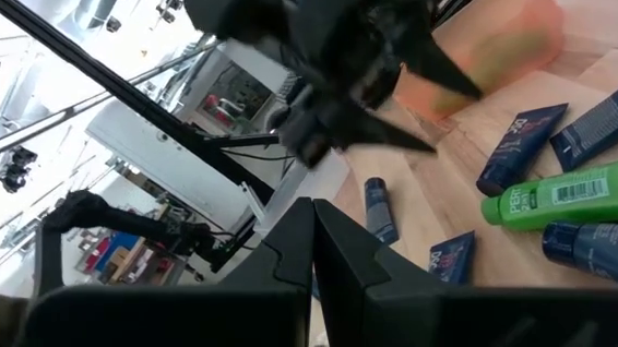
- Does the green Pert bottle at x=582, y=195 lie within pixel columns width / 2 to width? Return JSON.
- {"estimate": "yes"}
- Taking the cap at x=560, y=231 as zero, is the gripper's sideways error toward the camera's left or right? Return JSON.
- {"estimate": "left"}
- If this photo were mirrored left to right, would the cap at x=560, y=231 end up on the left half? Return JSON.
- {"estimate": "yes"}
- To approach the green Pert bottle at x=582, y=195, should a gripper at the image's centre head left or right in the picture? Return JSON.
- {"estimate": "right"}
